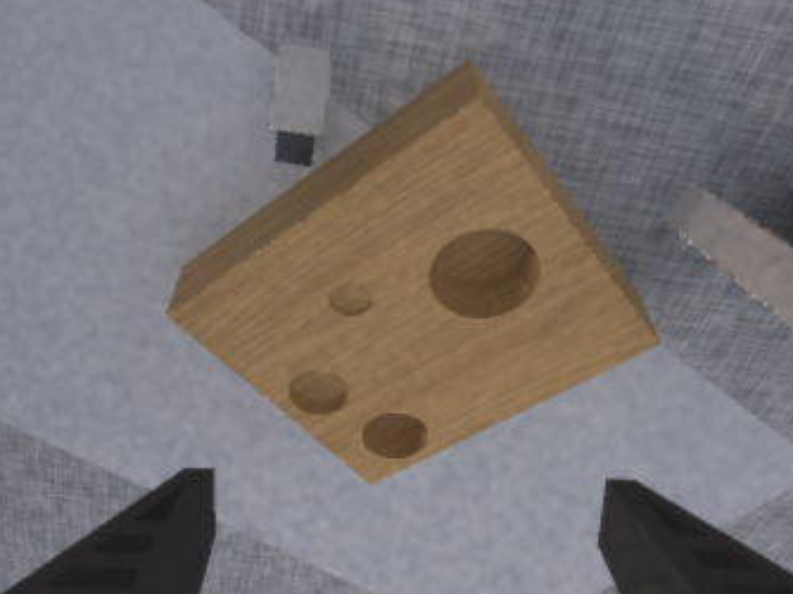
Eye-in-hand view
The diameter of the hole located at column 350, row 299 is 15 millimetres.
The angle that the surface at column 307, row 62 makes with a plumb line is 84 degrees.
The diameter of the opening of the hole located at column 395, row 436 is 26 millimetres.
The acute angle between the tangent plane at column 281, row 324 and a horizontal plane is 0 degrees.
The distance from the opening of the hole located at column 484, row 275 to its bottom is 21 millimetres.
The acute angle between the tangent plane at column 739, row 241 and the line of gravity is 0 degrees.
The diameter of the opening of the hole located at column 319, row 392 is 23 millimetres.
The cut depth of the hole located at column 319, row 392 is 7 millimetres.
